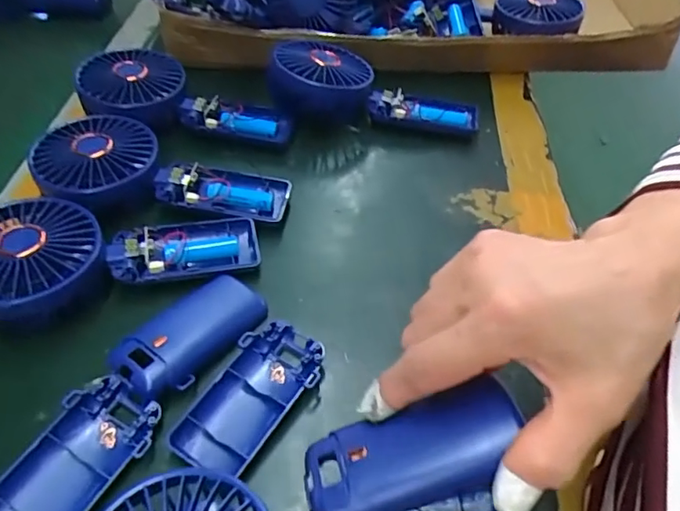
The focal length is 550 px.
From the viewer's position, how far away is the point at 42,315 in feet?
1.047

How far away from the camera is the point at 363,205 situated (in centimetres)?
42.0

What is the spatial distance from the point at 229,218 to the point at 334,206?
8.2cm

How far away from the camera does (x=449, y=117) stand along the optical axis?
1.551 feet

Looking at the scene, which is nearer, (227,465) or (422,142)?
(227,465)

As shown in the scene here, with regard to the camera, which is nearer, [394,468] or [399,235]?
[394,468]

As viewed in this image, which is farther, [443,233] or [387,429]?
[443,233]

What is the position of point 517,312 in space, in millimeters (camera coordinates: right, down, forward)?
(63, 20, 194)

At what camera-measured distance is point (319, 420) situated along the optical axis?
310mm

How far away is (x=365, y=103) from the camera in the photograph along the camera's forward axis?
0.474m

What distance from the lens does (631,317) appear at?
196mm

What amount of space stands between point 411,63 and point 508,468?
42.9 cm

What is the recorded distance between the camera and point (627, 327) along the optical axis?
0.641ft

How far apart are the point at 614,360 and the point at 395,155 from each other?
0.986 feet

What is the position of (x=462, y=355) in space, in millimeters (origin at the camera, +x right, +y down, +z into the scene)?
(46, 37, 204)

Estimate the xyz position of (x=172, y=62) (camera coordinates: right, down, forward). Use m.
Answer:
(-0.148, -0.170, 0.481)

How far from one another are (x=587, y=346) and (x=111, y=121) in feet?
1.231

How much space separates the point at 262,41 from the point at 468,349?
1.331ft

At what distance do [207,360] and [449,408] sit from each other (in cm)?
15.2

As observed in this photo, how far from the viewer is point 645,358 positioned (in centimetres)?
19.6

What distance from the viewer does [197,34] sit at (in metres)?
0.522

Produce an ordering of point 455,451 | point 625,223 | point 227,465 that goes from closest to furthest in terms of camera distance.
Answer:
point 455,451 < point 625,223 < point 227,465

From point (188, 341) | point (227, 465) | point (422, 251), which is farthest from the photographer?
point (422, 251)
